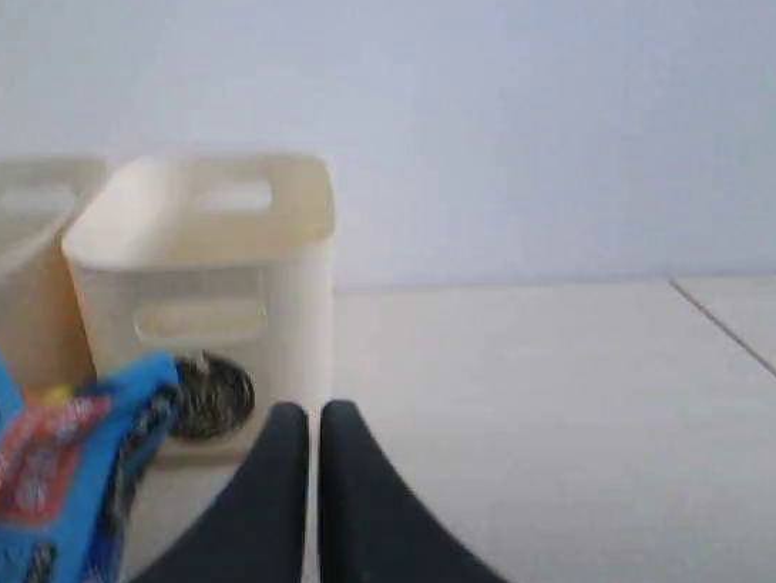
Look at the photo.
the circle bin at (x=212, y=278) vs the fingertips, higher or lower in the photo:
higher
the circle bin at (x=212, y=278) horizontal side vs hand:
left
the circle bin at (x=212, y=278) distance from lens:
421 mm
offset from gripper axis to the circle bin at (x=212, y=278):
62 mm left; 84 mm down
